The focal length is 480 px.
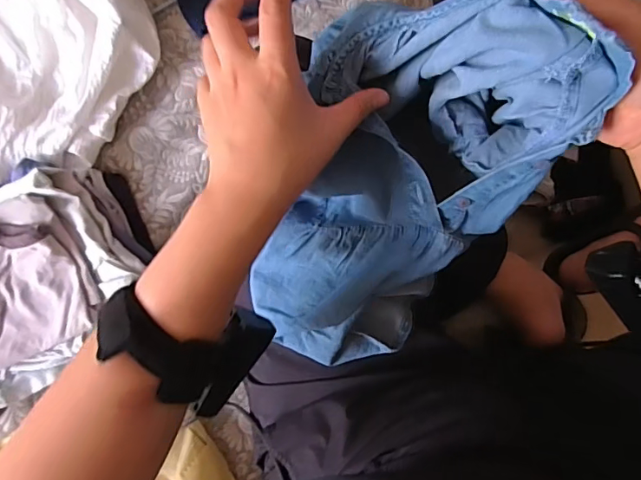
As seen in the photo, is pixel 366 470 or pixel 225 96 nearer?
pixel 225 96

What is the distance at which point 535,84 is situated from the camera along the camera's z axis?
248mm

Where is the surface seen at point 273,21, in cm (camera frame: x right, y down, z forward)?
(-2.7, -13.5, 29.6)

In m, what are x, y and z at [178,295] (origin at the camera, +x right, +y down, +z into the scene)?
(-0.075, 0.029, 0.289)

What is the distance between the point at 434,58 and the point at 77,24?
416 mm

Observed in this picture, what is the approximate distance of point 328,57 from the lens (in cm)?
33.5

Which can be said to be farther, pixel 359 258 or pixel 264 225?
pixel 359 258

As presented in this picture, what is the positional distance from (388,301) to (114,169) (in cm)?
34.3

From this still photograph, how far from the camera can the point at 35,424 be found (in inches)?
11.50

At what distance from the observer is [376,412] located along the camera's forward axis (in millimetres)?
410

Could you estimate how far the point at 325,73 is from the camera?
33.9 centimetres

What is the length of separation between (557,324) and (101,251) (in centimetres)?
49.7

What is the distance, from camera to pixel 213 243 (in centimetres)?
29.0

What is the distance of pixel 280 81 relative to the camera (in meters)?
0.30

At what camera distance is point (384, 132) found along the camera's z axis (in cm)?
34.8

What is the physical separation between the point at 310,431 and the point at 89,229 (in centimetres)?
30.0

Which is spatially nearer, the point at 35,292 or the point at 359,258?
the point at 359,258

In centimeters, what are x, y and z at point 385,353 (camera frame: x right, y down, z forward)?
(6.3, 10.3, 45.1)

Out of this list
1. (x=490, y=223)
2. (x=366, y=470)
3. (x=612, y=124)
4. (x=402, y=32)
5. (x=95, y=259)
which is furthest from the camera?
(x=95, y=259)

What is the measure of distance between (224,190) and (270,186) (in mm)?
27

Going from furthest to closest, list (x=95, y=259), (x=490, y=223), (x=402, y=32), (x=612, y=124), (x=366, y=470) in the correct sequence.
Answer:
1. (x=95, y=259)
2. (x=366, y=470)
3. (x=490, y=223)
4. (x=402, y=32)
5. (x=612, y=124)

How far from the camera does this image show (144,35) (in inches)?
21.37

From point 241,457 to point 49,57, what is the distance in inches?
19.06
